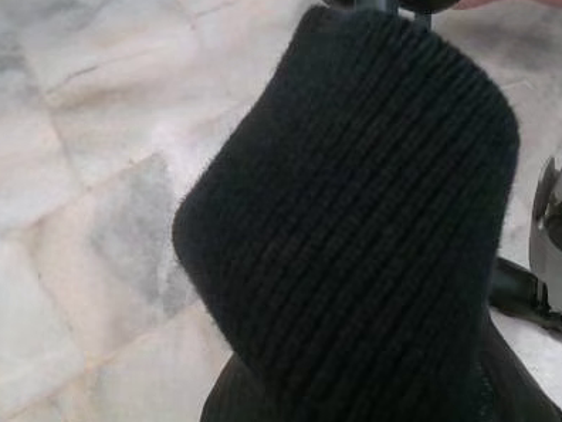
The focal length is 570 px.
As for the spot at 244,34 and the spot at 497,219, the farther away is the spot at 244,34.
Straight-line distance, the spot at 244,34 to the spot at 136,105: 211 millimetres.
Looking through the camera, the spot at 115,326 is about 835 millimetres away.
